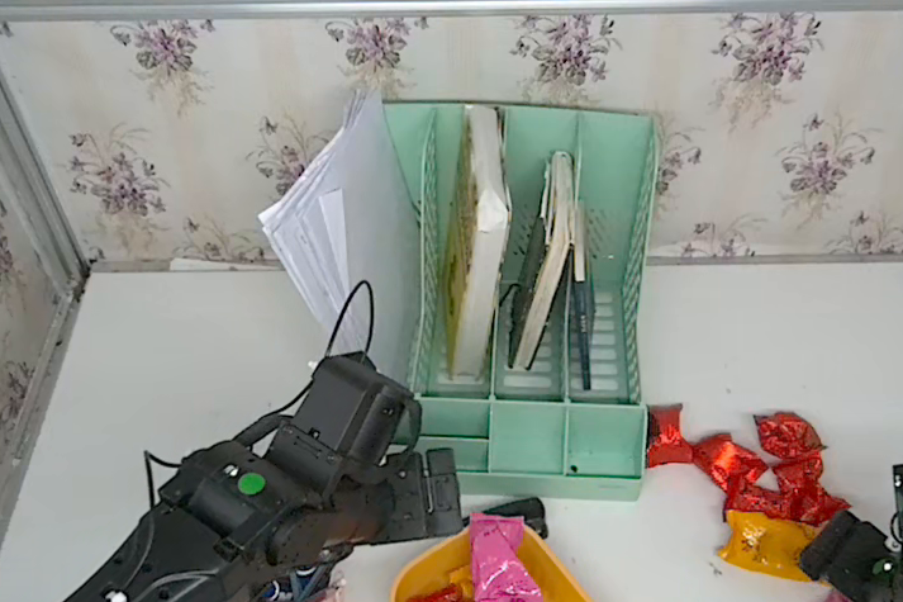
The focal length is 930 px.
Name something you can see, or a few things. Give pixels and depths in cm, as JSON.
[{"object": "white book in organizer", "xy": [483, 203], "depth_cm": 90.9}, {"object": "dark notebooks in organizer", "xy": [554, 259], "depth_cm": 97.8}]
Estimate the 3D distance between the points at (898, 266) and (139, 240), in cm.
102.4
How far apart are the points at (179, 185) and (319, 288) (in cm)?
36.8
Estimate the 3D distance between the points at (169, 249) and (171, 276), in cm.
4.0
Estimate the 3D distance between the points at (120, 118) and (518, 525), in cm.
67.7
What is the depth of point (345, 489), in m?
0.612
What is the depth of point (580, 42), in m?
1.055
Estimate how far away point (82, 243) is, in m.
1.240
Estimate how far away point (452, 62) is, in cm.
106.5
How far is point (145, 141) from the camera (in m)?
1.132
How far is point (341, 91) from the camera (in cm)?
107.1
